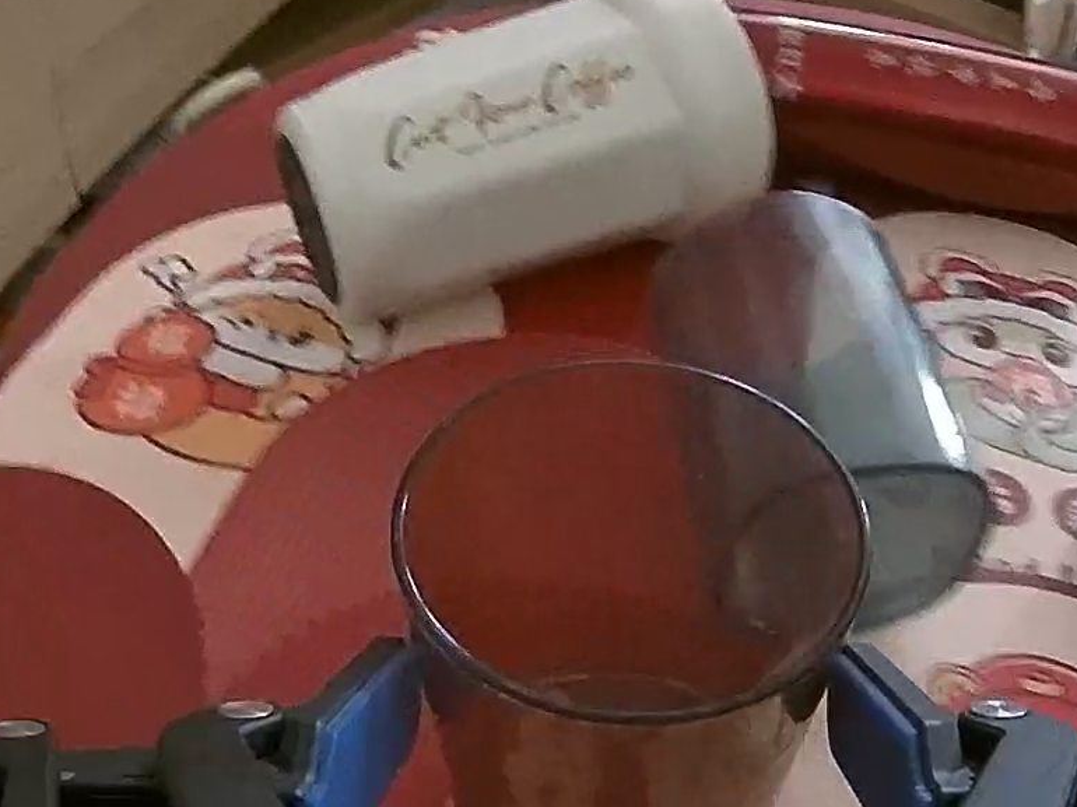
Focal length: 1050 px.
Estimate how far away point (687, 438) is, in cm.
15.5
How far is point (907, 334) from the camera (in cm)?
23.0
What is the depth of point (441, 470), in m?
0.14
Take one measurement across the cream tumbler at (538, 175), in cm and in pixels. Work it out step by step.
Real span ≈ 7.2 cm
Edges: (486, 29), (568, 256)
Span in the image = √((568 - 486)² + (256 - 29)²) = 241 px
